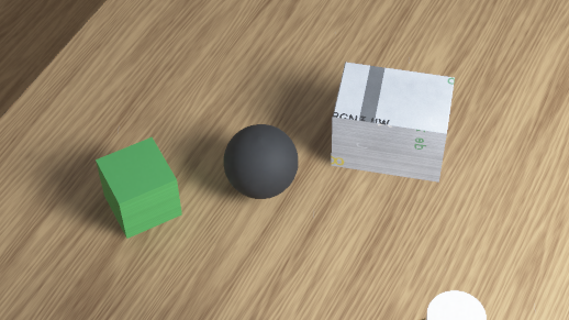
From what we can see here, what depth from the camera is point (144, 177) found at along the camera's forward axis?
2.634 feet

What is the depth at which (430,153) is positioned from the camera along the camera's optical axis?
0.825 metres

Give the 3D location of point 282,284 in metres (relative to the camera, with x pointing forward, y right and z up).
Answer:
(0.799, -0.001, -0.090)

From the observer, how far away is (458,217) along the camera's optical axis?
832mm

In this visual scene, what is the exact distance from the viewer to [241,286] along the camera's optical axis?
0.799 m

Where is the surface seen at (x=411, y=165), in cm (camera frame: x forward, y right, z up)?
(84.1, 9.8, -0.4)

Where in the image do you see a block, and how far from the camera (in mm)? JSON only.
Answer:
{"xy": [140, 187], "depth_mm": 798}

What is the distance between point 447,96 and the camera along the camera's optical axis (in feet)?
2.703

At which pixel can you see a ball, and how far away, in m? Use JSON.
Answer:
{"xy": [260, 161], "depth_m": 0.803}

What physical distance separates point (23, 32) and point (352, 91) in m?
0.620

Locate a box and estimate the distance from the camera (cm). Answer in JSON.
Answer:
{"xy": [391, 121], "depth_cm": 81.0}

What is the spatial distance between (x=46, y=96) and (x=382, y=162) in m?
0.286

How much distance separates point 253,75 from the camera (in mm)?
922

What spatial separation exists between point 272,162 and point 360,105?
0.262 feet

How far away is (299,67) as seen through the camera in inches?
36.48

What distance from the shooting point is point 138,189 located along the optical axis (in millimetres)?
796
